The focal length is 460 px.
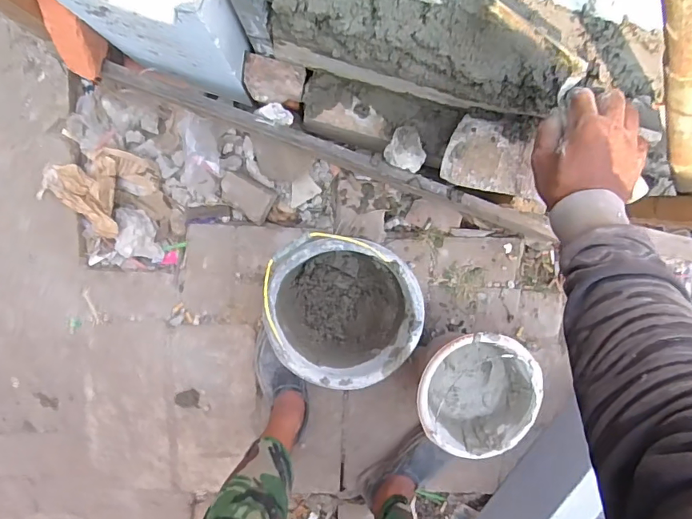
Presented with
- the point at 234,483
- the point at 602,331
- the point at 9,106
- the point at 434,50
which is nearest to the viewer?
the point at 602,331

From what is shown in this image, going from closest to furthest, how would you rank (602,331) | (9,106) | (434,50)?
1. (602,331)
2. (434,50)
3. (9,106)

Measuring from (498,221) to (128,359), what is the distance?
836 mm

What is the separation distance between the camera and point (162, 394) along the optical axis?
104.2 centimetres

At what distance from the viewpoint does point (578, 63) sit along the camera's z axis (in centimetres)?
48.0

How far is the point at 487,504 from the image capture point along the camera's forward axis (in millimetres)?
1128

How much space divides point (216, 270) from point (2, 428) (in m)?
0.598

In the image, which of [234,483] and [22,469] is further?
[22,469]

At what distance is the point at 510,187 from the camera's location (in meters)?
0.734

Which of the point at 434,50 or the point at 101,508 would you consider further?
the point at 101,508

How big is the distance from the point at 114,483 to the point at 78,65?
0.899 meters

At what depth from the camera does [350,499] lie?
3.699ft

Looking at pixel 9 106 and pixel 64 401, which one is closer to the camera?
pixel 9 106

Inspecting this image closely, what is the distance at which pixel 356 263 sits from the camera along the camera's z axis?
3.312 ft

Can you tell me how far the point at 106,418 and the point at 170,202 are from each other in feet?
1.667

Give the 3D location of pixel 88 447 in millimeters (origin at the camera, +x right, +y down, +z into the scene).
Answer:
(-591, 431, 1055)

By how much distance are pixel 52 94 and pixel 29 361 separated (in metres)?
0.571

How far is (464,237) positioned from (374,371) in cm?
37.1

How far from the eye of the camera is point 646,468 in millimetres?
306

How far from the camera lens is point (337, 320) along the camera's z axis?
1016 millimetres

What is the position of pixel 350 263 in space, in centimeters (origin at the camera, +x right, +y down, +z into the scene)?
(0.9, 1.0, 101.1)

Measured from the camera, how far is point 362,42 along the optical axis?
567 mm

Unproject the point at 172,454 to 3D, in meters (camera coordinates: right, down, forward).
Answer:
(-0.398, 0.448, 1.054)
